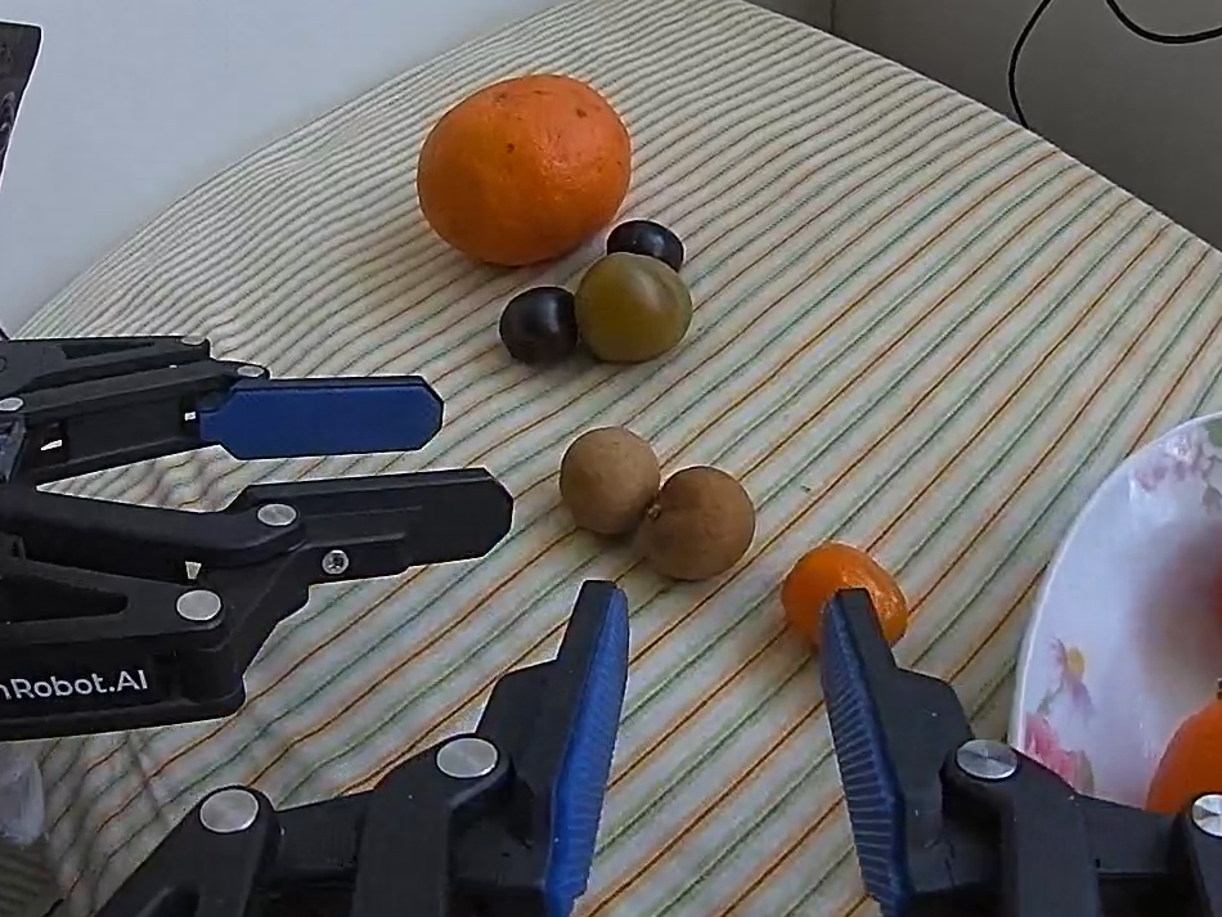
- check: width of the large orange at (528, 167) < 0.2 metres? Write 1 for yes and 0 for no.
- 1
- For this image, determine the depth of the floral plate. (Unit: meters) Use a full sentence.
- The floral plate sits 0.153 metres from the camera.
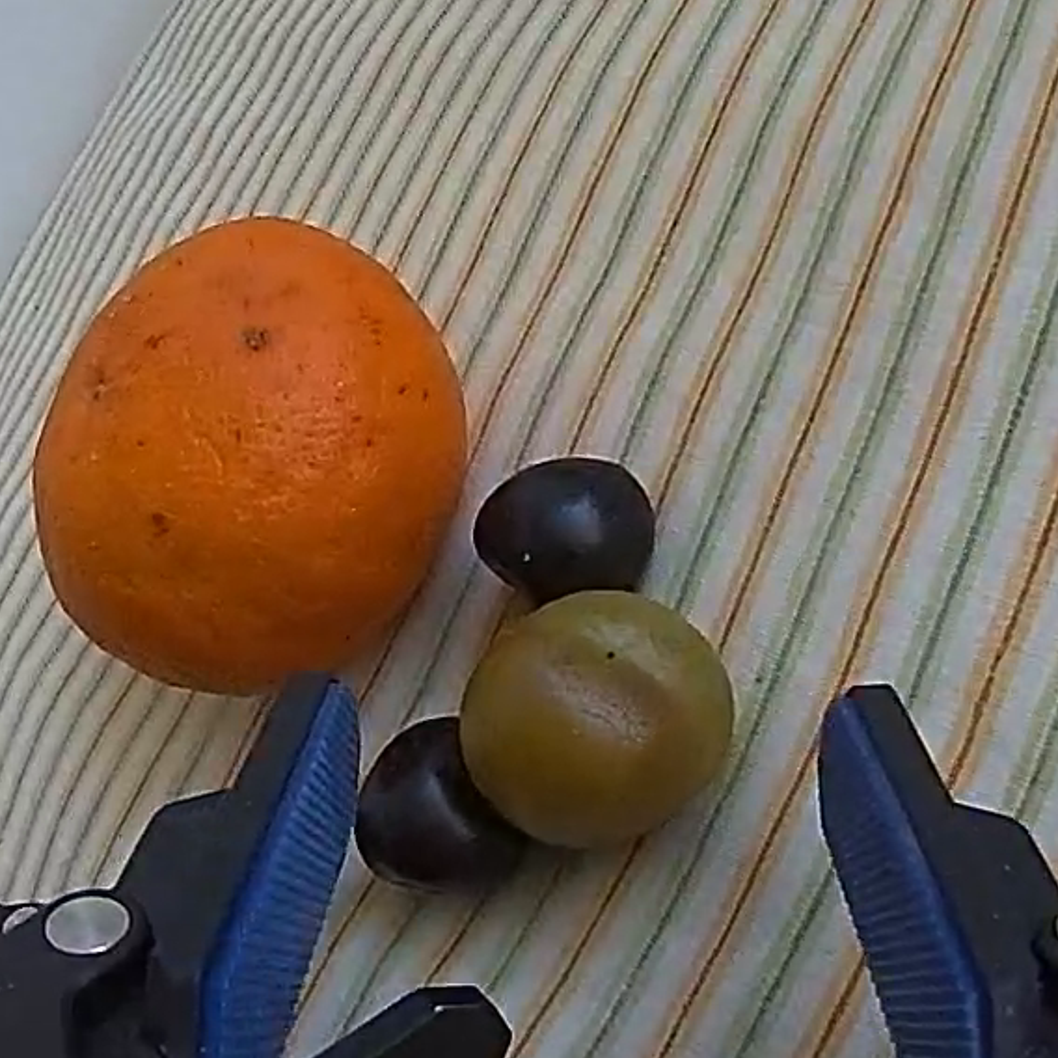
- check: width of the green fruit at (602, 706) < 0.02 metres? Write 1 for yes and 0 for no.
- 0
- For this image, determine the depth of the green fruit at (602, 706). (Unit: meters) Use a full sentence.
- The green fruit at (602, 706) sits 0.132 metres from the camera.
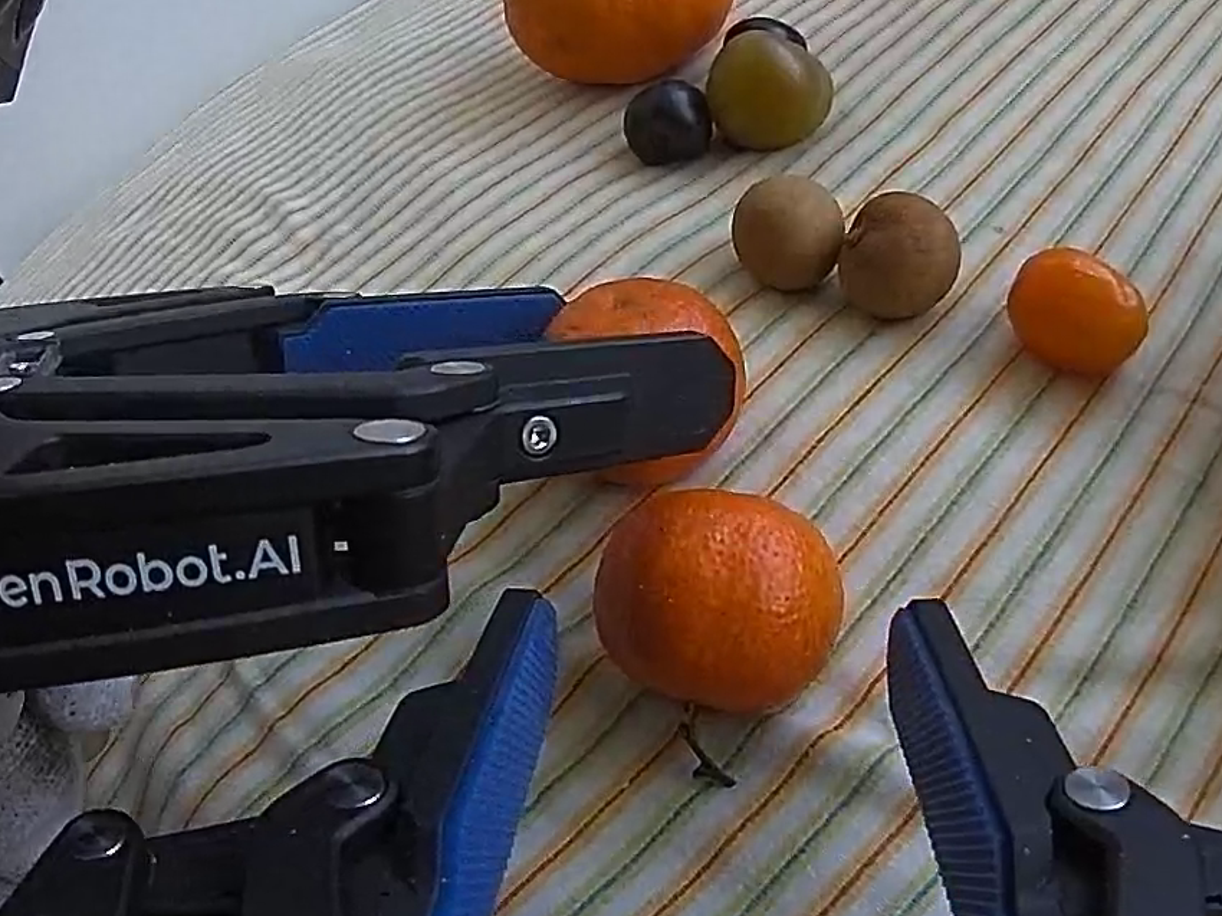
- check: width of the small orange fruit at (719, 591) < 0.07 metres? Write 1 for yes and 0 for no.
- 1
- For this image, determine the depth of the small orange fruit at (719, 591). (Unit: meters) Use a full sentence.
- The small orange fruit at (719, 591) sits 0.119 metres from the camera.
